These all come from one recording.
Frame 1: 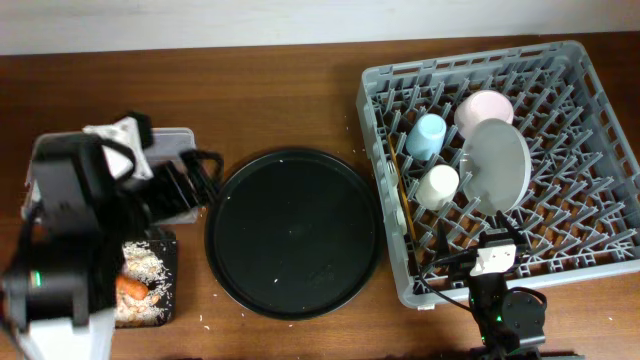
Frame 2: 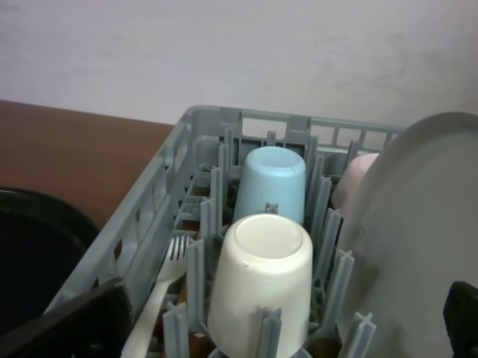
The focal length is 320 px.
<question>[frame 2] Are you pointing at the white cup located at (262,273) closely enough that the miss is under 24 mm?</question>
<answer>no</answer>
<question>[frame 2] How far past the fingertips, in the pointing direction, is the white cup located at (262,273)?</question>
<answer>Counting only the direction the gripper points, the white cup located at (262,273) is ahead of the jaw tips by 76 mm.</answer>
